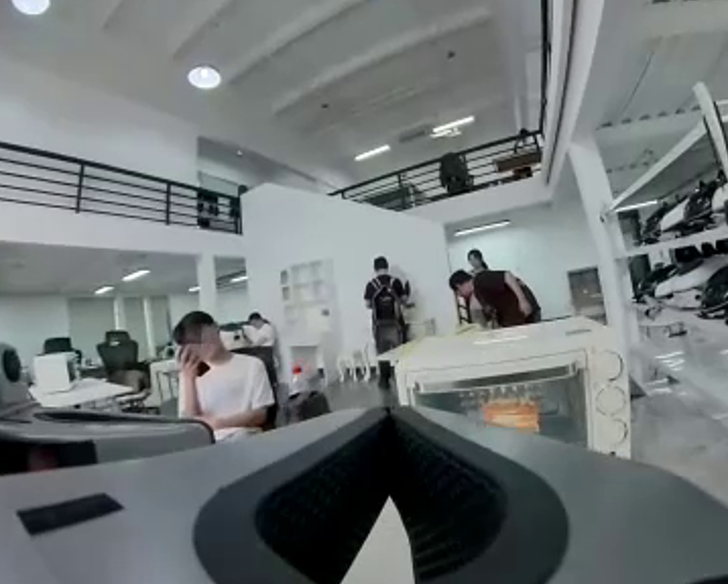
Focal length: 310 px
Where in the image can you see the toaster oven? Don't guess: give 'missing' if it isn't shown.
=> (515, 389)
